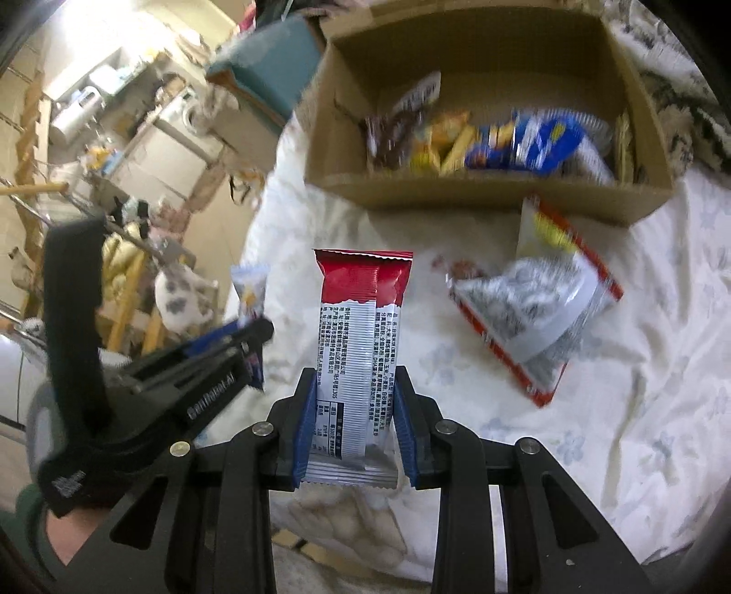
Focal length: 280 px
* **which farther the spot at (421, 540) or the spot at (140, 133):** The spot at (140, 133).
* **range the spot at (517, 296) to the spot at (289, 359):** 8.2 in.
* **the spot at (458, 120) camera range:** 7.9 in.
* **nearer item, the spot at (450, 201) vs the spot at (289, 359):** The spot at (450, 201).
* **camera depth of the spot at (242, 175):** 48.8 in.
* **the spot at (517, 296) camera distance:** 5.4 in.
* **distance between the spot at (140, 133) and the spot at (458, 120):** 109.7 in.
